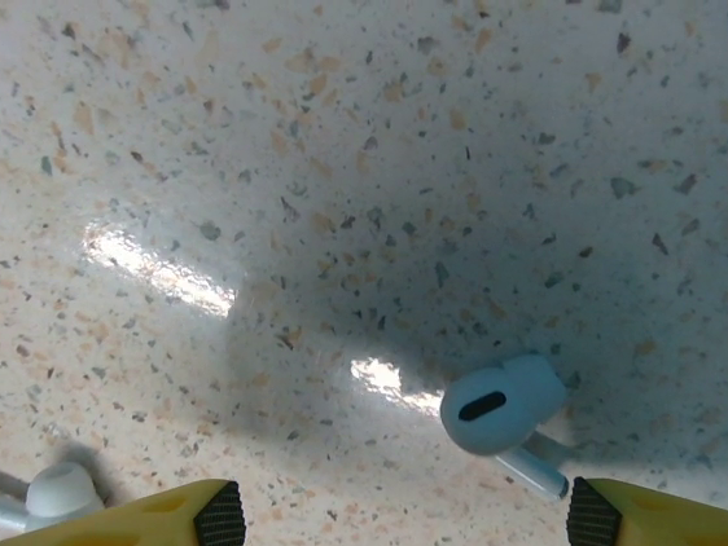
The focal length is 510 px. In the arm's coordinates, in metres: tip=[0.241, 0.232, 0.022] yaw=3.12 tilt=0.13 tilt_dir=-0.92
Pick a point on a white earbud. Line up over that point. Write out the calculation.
White earbud: pixel (505, 406)
Where the gripper would land: (409, 459)
Offset right in the image ≈ 0.017 m
Offset up in the image ≈ 0.020 m
Image right, in the arm's axes = (cos(yaw), sin(yaw)) = (cos(3.12), sin(3.12)) = (-1.000, 0.022)
Image up, in the arm's axes = (-sin(yaw), cos(yaw)) = (-0.022, -1.000)
Move = offset right × image right + offset up × image up = 0.017 × (-1.000, 0.022) + 0.020 × (-0.022, -1.000) = (-0.017, -0.020) m
Goal = tip + move = (0.241, 0.232) + (-0.017, -0.020) = (0.224, 0.212) m
Length of the move = √((-0.017)² + (-0.020)²) = 0.026 m
Already lined up (within 0.02 m)? 0.026 ≥ 0.02, so no
